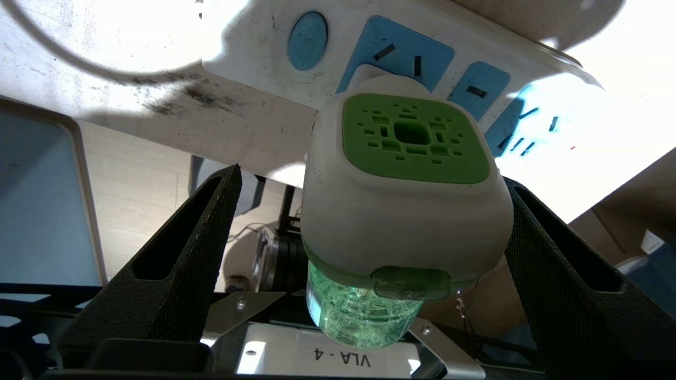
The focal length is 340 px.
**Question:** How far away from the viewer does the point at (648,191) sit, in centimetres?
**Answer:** about 106.5 centimetres

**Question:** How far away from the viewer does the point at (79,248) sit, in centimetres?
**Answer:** about 134.1 centimetres

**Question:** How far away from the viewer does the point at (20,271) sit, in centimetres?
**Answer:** about 100.6 centimetres

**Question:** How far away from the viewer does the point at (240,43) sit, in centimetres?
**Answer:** about 13.2 centimetres

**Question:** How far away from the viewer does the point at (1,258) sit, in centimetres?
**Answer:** about 91.3 centimetres

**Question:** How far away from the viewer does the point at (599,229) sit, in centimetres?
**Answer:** about 105.1 centimetres

